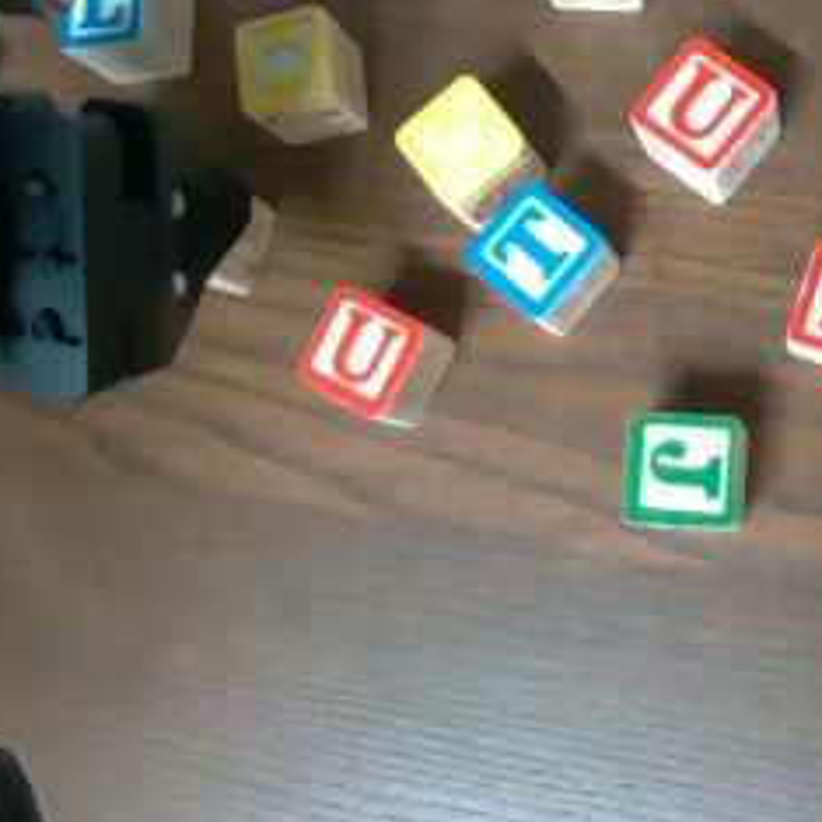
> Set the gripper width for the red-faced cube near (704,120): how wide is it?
It measures about 4 cm.
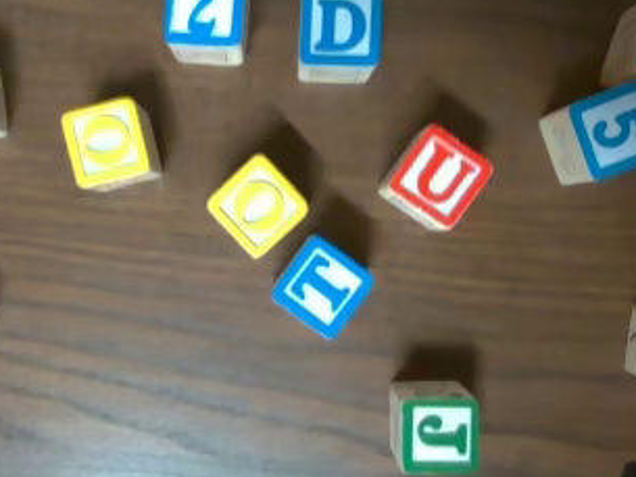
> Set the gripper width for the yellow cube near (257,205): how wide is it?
It measures about 3 cm.
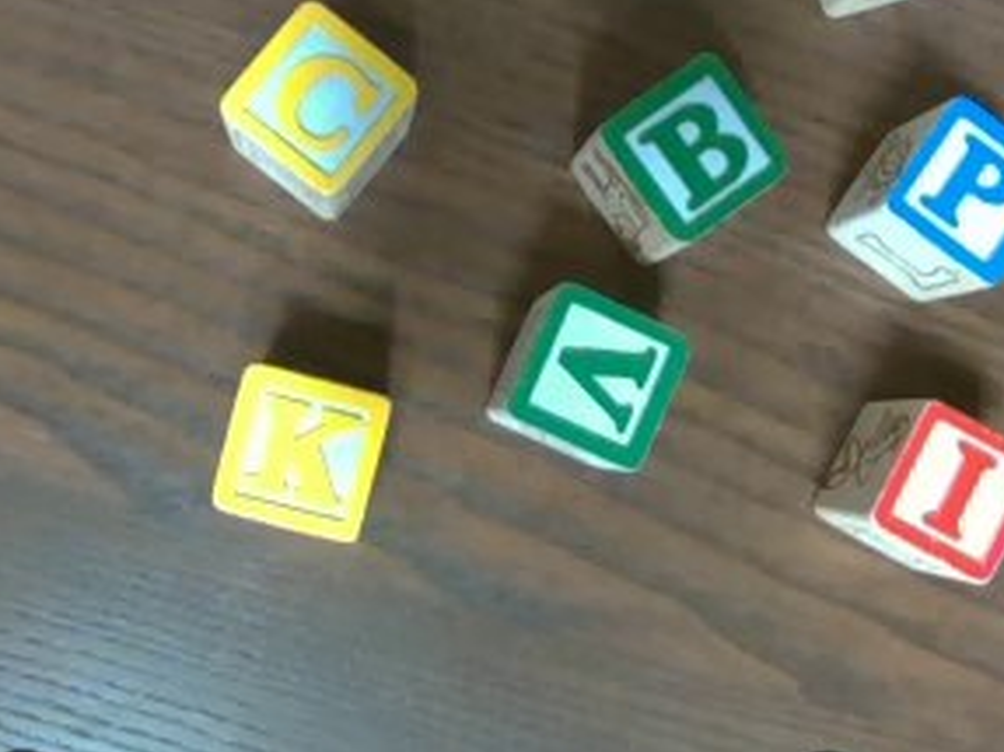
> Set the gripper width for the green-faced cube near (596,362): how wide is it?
It measures about 3 cm.
